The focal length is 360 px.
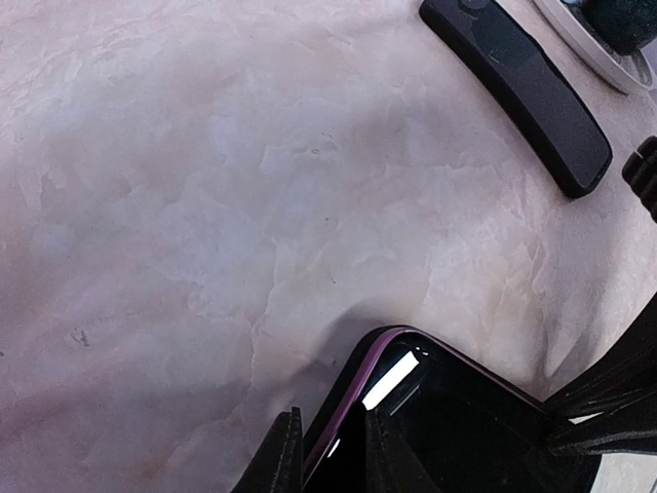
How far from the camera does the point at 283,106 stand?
140mm

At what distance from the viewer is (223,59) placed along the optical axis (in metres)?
0.140

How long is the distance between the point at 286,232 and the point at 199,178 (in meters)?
0.037

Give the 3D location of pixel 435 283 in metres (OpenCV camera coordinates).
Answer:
(0.041, 0.014, 0.137)

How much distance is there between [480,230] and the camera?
0.150m

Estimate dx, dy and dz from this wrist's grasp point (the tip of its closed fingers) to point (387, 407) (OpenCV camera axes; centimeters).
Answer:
(1.7, -0.1, 1.1)

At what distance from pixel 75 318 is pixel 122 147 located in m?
0.065

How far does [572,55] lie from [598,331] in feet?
0.776

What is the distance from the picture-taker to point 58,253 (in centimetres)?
10.2

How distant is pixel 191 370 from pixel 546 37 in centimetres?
33.7

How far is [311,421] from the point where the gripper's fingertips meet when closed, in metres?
0.020

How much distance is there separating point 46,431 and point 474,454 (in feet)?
0.500

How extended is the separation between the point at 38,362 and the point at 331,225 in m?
0.117

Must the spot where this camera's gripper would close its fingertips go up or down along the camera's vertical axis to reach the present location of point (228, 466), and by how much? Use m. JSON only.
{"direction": "down", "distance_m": 0.021}

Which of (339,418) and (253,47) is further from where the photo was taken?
(253,47)

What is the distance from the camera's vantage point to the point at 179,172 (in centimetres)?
12.2

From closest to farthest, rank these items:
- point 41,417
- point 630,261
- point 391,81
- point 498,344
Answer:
1. point 41,417
2. point 498,344
3. point 391,81
4. point 630,261

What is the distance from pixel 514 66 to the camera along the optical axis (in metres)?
0.179

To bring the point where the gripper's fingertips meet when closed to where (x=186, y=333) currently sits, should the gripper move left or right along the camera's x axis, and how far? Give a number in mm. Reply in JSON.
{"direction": "left", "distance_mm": 47}

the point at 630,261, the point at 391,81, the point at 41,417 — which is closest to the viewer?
the point at 41,417

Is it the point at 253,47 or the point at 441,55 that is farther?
the point at 441,55

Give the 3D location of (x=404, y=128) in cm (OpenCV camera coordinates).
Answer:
(3.4, -5.3, 15.4)

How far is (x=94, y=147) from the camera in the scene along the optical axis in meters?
0.115

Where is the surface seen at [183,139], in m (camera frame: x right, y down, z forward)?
(-0.055, -0.041, 0.125)

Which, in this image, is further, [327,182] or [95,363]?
[327,182]

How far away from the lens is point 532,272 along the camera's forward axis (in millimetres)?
153

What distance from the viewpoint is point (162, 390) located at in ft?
0.333
